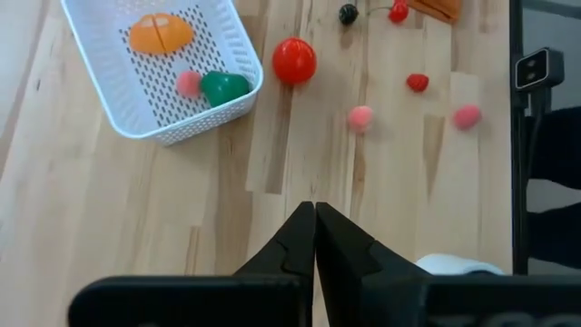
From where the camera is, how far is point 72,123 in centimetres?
33.9

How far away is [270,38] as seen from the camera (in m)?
0.389

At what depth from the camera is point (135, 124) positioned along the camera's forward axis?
31.8 cm

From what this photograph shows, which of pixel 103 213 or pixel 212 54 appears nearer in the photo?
pixel 103 213

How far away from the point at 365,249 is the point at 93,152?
0.368 metres

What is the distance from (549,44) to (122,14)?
1.900m

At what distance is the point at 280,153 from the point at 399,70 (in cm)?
20.6

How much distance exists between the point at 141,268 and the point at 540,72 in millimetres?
557

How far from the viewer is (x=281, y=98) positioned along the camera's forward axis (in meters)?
0.378

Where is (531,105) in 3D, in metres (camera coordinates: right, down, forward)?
(0.333, -0.084, 0.405)

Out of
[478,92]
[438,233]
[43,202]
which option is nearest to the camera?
[43,202]

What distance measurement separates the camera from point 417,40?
0.418 meters

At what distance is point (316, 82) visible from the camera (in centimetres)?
38.8

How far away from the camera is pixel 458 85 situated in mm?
416

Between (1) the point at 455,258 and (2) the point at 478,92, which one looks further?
(2) the point at 478,92

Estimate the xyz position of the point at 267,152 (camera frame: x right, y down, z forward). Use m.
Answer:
(-0.031, -0.017, 0.366)

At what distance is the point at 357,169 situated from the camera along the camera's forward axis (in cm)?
37.9

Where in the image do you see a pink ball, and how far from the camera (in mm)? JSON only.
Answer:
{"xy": [188, 83], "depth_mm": 337}
